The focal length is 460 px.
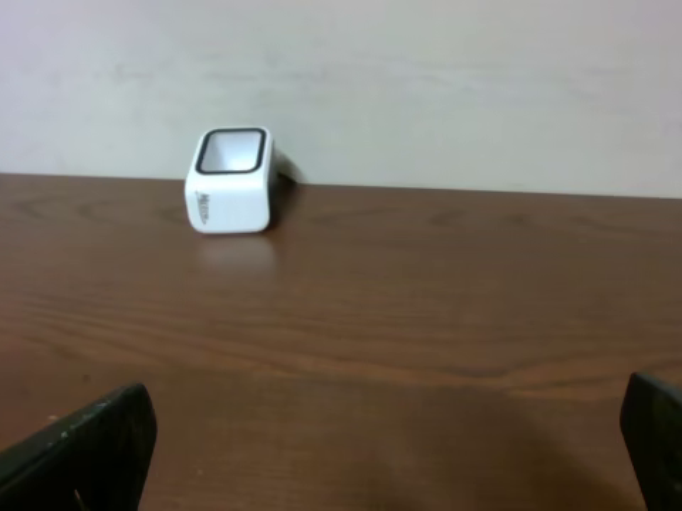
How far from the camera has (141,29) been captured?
1.893ft

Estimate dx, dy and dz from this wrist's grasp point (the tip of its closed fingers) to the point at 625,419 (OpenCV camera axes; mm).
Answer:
(51, 0, -4)

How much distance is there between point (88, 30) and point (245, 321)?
0.46 m

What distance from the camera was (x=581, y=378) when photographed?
0.30 m

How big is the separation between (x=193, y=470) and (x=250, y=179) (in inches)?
11.80

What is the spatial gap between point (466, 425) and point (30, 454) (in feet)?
0.84

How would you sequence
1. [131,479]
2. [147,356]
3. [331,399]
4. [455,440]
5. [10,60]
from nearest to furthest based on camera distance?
[131,479] → [455,440] → [331,399] → [147,356] → [10,60]

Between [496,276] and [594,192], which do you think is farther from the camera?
[594,192]

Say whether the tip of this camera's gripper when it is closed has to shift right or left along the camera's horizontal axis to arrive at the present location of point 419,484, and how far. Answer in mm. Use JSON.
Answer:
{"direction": "right", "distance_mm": 36}

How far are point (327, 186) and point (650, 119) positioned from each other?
396mm

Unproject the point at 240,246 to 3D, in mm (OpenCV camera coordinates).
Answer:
(-103, -10, 496)

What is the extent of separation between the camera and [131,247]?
1.664ft

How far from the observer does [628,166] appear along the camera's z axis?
20.62 inches

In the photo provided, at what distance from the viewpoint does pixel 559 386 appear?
0.30 m

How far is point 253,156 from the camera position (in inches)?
20.70

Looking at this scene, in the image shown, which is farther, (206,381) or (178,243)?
(178,243)

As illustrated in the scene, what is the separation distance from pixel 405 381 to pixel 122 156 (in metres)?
0.55

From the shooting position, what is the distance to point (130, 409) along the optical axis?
9.1 centimetres

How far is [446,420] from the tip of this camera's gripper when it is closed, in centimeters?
21.2

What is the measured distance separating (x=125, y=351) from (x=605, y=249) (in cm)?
44.6

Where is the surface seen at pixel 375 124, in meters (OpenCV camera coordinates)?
(0.044, -0.163, 0.569)

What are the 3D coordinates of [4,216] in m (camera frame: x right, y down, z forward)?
(-0.405, -0.047, 0.594)

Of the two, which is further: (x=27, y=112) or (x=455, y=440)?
(x=27, y=112)

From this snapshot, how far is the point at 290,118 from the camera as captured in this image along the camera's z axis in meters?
0.59

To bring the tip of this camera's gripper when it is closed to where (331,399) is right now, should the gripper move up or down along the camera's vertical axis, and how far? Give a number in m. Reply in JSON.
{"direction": "down", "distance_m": 0.062}

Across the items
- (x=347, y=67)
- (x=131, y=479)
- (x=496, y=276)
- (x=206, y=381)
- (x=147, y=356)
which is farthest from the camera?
(x=347, y=67)

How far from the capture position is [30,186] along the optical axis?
0.68 metres
